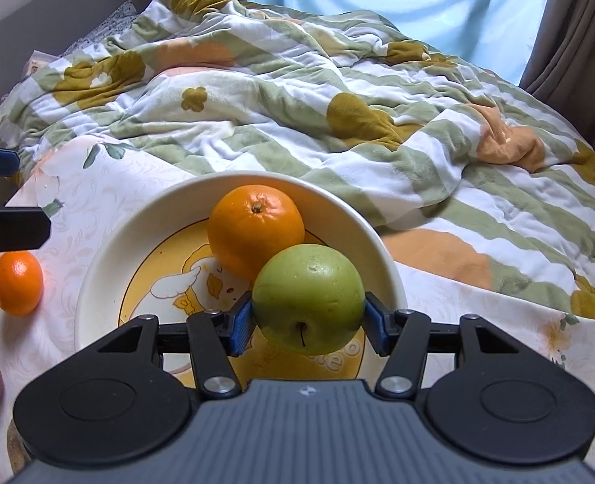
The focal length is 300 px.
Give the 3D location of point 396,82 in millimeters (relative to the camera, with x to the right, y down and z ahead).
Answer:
(254, -408, 665)

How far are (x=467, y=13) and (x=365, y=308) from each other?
50.64 inches

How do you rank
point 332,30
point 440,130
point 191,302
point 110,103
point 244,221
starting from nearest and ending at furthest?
point 244,221 < point 191,302 < point 440,130 < point 110,103 < point 332,30

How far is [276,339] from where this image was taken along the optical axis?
120 millimetres

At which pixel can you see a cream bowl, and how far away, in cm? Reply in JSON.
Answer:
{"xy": [101, 269], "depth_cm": 16.7}

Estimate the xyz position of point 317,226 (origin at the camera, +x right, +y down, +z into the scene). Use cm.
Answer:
(1.3, -1.0, 19.9)

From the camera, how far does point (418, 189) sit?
412 millimetres

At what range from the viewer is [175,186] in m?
0.196

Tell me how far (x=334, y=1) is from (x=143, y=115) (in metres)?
1.009

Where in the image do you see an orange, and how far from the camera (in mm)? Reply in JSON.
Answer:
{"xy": [256, 229], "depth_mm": 161}

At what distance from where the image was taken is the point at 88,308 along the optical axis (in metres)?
0.152

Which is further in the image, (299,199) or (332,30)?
(332,30)

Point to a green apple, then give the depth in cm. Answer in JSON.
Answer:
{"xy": [309, 297], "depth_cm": 11.1}

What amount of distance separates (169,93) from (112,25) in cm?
76.5

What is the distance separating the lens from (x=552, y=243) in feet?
1.332

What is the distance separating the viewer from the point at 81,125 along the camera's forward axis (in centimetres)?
60.2

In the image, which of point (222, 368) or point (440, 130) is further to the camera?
point (440, 130)

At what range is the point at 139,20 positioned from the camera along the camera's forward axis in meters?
0.707

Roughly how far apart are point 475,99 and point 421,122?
0.668ft

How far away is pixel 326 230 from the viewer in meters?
0.196
